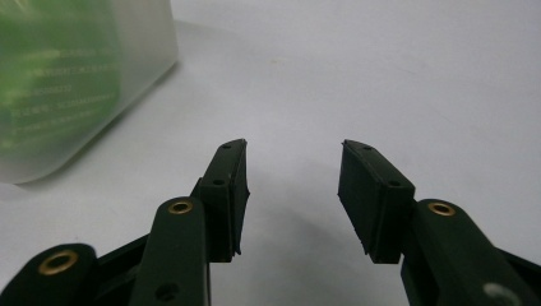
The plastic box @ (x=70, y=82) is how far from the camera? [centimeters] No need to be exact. 12
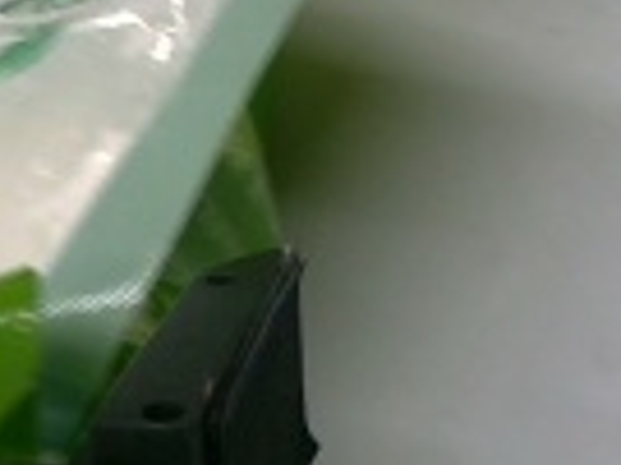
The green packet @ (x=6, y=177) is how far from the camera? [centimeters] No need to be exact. 12
